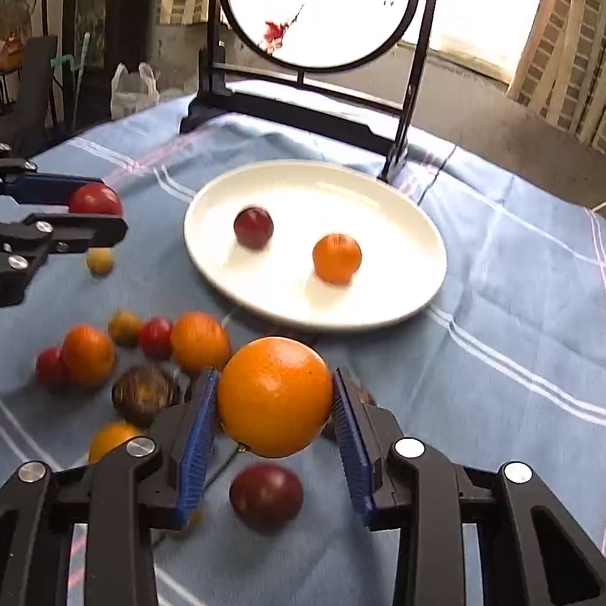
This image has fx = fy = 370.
To guide a person at the camera from the yellow-green fruit @ x=101, y=261 to the orange fruit @ x=275, y=385, do I say go left or right? Answer: right
If a plate must go to the left of both the red tomato @ x=94, y=198 and the orange fruit @ x=275, y=385 in the image, which one must it go beside, the orange fruit @ x=275, y=385 or the red tomato @ x=94, y=198? Answer: the red tomato
Suppose a leash fixed at the camera lets a toy go as far as the red tomato @ x=94, y=198 at most. Could the toy get to the yellow-green fruit @ x=101, y=261? Answer: no
If an editor dragged the two together until they overlapped, respecting occlusion by depth, which of the yellow-green fruit @ x=101, y=261 or the orange fruit @ x=275, y=385 would get covered? Answer: the yellow-green fruit
